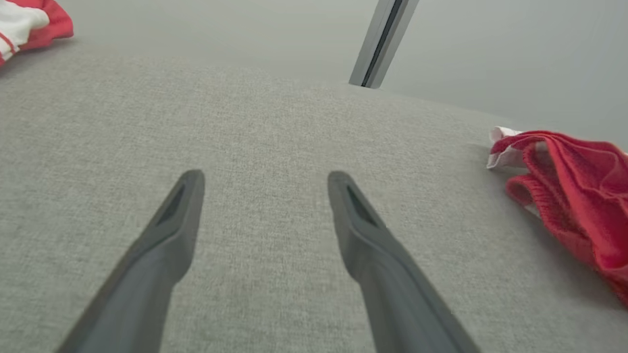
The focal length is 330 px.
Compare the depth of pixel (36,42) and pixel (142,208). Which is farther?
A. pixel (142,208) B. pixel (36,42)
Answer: B
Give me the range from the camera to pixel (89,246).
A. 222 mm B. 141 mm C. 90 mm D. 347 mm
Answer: B
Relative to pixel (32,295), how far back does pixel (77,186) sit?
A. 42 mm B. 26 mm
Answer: A
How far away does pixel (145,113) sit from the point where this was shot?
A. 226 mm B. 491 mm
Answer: A
